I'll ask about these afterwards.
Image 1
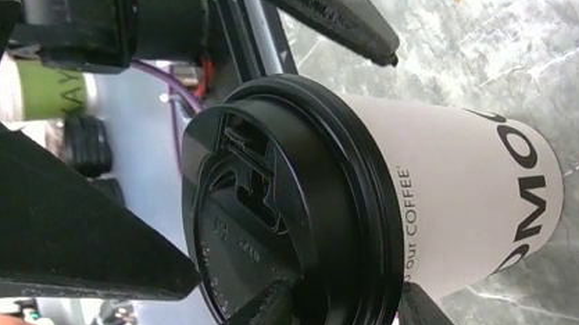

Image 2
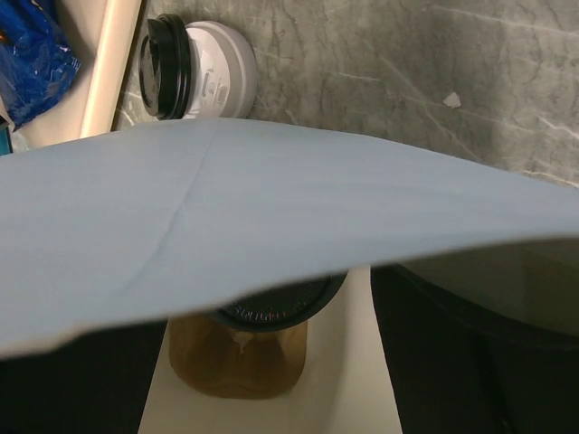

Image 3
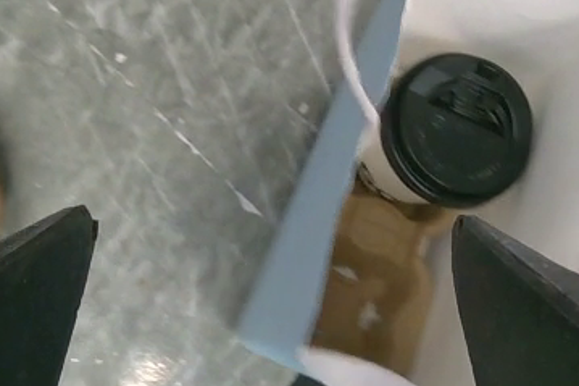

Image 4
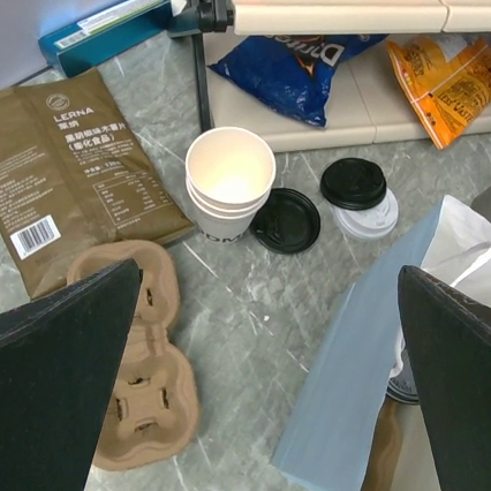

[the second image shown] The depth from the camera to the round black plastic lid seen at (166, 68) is 0.274 meters.
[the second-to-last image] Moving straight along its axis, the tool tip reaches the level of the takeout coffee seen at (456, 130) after 0.133 meters.
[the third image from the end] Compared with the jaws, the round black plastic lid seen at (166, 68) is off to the left.
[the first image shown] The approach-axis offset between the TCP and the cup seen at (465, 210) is 0.026 meters.
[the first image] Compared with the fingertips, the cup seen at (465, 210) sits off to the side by 0.035 meters right.
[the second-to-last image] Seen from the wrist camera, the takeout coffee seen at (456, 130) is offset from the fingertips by 0.087 meters right.
